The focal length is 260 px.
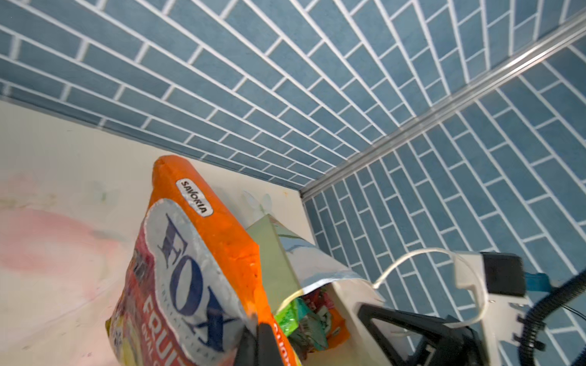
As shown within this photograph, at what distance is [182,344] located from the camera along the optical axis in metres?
0.101

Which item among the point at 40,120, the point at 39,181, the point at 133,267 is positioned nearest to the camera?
the point at 133,267

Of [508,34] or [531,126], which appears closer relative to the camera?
[508,34]

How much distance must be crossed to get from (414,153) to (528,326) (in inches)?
22.45

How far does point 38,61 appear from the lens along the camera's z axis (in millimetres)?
294

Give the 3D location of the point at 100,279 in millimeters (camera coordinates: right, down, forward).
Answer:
(-256, 120, 305)

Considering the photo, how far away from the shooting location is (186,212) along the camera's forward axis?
0.110 m

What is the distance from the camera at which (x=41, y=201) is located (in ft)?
0.942

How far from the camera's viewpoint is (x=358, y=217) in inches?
32.02

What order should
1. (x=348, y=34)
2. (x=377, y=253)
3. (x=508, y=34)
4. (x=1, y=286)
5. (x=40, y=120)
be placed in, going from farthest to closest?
(x=377, y=253)
(x=508, y=34)
(x=348, y=34)
(x=40, y=120)
(x=1, y=286)

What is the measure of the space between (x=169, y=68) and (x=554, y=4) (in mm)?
687

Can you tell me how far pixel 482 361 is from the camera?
236 millimetres

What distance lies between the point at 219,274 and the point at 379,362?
274 millimetres

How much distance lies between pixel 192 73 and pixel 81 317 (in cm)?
34.9

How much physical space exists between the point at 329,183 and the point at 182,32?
2.061 feet

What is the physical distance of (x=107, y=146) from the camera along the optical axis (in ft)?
1.279

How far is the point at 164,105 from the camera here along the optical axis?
42.1 centimetres

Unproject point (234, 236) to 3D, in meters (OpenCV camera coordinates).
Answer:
(-0.025, 0.021, 0.103)

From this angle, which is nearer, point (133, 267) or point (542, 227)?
point (133, 267)

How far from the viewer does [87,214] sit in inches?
12.76

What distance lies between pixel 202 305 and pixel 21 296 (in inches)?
12.03

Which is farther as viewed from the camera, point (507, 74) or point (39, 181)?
point (507, 74)

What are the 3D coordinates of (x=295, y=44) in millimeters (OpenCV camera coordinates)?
(0, -206, 420)
